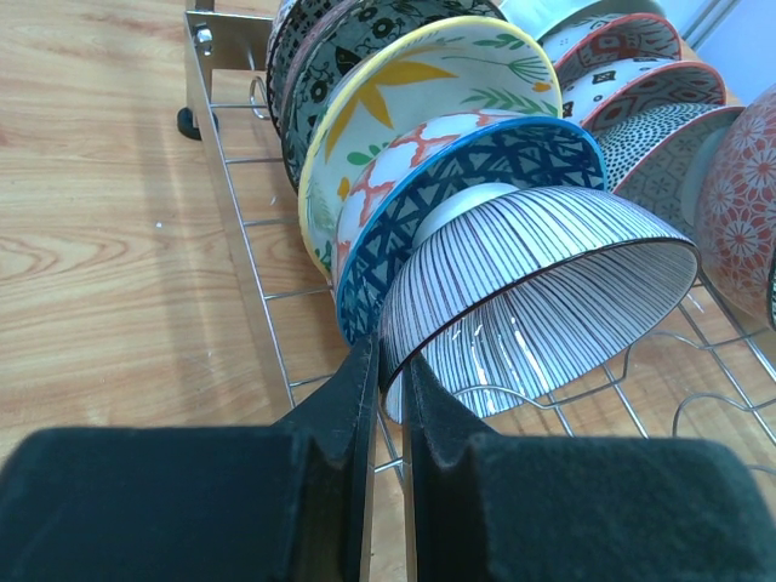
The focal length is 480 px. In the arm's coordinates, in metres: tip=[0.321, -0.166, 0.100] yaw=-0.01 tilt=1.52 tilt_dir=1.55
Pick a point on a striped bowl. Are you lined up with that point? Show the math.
Striped bowl: pixel (566, 287)
Where the gripper would land, going straight down: (393, 354)
Offset right in the image ≈ 0.063 m
Offset up in the image ≈ 0.036 m
Image right, in the arm's axes = (cos(yaw), sin(yaw)) = (cos(-0.01), sin(-0.01)) = (1.000, -0.010)
Image up, in the arm's axes = (-sin(yaw), cos(yaw)) = (0.010, 1.000)
Move = offset right · image right + offset up · image up = 0.063 · (1.000, -0.010) + 0.036 · (0.010, 1.000) = (0.063, 0.035) m
Target = tip + move = (0.321, -0.166) + (0.063, 0.035) = (0.384, -0.131) m
Length of the move = √(0.063² + 0.035²) = 0.072 m
Lined up (within 0.02 m)? 0.072 ≥ 0.02, so no
